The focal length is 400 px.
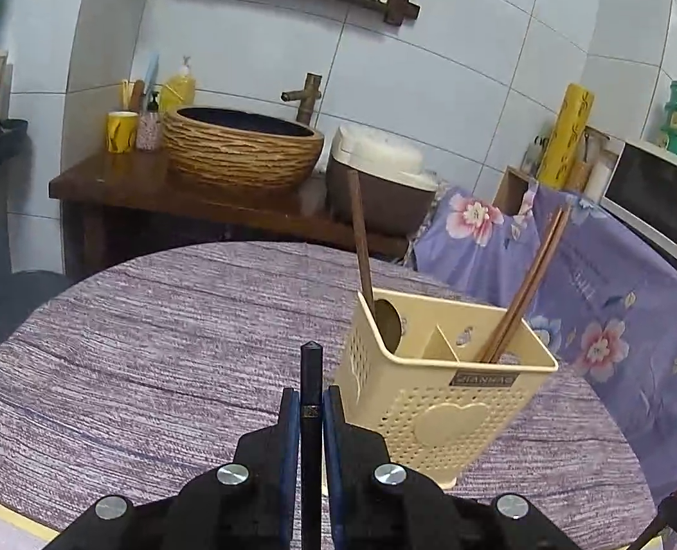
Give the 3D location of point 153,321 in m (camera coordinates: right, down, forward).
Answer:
(-0.200, 0.049, 0.393)

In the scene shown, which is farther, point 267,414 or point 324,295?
point 324,295

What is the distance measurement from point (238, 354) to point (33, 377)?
0.694ft

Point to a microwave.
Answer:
(661, 202)

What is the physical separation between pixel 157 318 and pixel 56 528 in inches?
10.17

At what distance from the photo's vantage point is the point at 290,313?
480 mm

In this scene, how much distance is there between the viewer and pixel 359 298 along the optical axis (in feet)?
0.822

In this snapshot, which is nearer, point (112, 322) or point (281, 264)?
point (112, 322)

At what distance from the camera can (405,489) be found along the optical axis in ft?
0.229

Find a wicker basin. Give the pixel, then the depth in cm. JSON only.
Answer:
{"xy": [243, 147], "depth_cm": 73.4}

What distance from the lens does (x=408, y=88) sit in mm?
1133

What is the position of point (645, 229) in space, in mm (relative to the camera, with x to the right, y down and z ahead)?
(820, -136, 812)

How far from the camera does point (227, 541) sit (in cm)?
5.9

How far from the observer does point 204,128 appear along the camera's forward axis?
70.9 cm

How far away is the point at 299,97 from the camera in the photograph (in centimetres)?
99.2

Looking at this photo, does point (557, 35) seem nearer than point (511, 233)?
No

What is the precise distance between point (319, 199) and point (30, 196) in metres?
0.705

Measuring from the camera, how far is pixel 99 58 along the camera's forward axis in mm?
720

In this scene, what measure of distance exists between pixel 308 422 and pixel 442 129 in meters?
1.277
